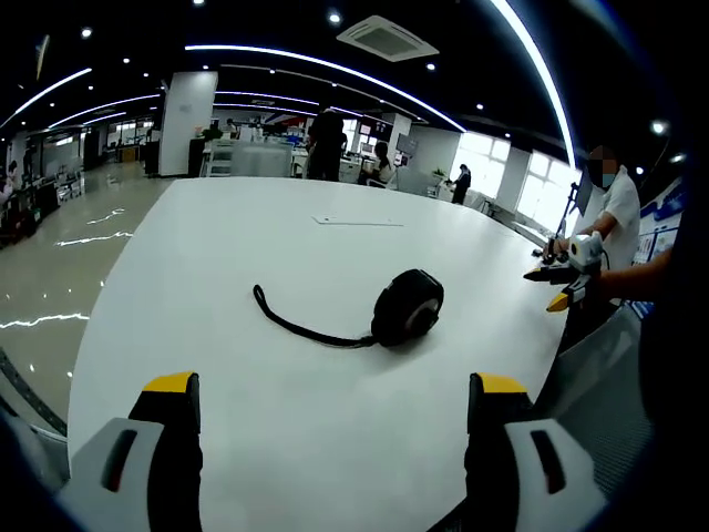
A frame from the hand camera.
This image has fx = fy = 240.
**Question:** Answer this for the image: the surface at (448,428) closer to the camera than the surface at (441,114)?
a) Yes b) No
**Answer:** a) Yes

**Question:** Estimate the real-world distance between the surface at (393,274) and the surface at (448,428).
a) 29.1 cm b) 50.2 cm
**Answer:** a) 29.1 cm

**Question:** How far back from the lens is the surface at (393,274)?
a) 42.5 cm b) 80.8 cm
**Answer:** a) 42.5 cm

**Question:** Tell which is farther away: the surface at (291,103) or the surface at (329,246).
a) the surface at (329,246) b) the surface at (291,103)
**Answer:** b) the surface at (291,103)

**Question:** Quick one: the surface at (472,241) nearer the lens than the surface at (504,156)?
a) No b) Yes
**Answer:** b) Yes

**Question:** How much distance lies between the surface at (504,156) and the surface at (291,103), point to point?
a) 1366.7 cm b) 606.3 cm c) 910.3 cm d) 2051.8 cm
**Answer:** b) 606.3 cm

